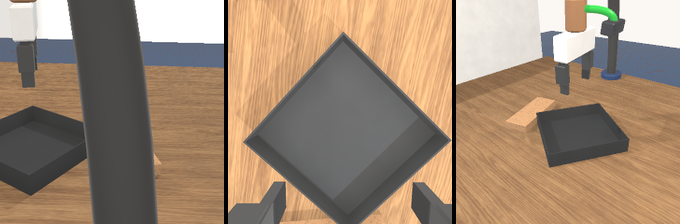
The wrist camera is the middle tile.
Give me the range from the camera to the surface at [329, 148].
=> 0.275 m from the camera.
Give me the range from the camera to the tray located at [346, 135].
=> 0.272 m from the camera.
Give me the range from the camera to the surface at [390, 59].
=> 0.258 m from the camera.
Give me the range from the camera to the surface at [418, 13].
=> 0.249 m from the camera.
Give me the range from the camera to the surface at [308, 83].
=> 0.261 m from the camera.
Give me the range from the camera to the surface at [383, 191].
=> 0.265 m from the camera.
